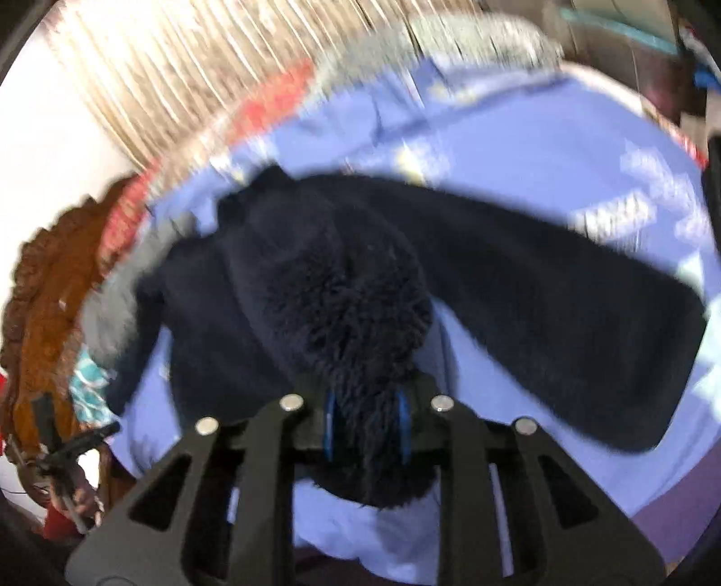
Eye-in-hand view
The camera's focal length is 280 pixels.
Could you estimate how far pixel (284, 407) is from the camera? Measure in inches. I'd say 3.0 in.
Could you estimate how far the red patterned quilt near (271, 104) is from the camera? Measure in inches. I'd say 24.4 in.
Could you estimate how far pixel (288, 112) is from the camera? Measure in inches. I'd say 22.4 in.
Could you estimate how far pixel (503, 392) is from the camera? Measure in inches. I'd say 7.0 in.
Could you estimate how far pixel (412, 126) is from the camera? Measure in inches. I'd say 18.3 in.
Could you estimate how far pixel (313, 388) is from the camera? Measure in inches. I'd say 3.6 in.
